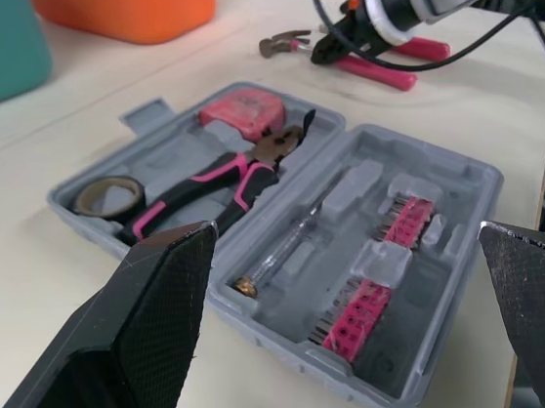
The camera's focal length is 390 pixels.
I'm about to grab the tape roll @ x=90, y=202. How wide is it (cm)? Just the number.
4.4

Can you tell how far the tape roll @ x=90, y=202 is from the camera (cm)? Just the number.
24.9

